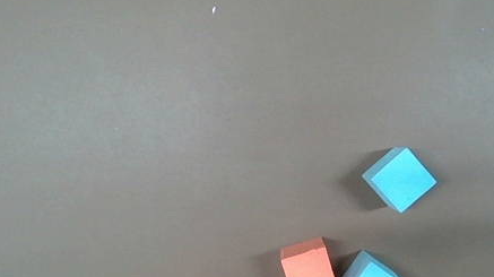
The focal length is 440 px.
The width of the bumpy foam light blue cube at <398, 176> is 64 mm.
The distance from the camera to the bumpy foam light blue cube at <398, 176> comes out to 544 mm.
